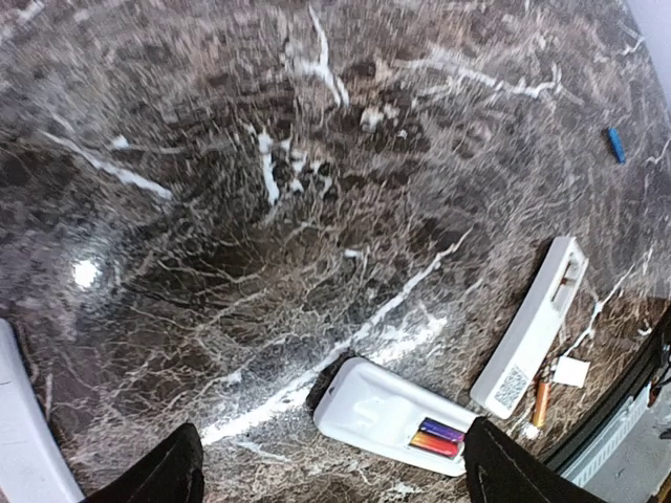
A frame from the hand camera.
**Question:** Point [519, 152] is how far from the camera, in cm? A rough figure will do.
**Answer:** That's 24 cm.

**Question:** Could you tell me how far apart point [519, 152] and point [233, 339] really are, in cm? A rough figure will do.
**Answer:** 24 cm

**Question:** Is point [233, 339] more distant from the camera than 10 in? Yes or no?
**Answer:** No.

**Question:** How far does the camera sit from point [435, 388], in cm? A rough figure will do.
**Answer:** Roughly 22 cm from the viewpoint.

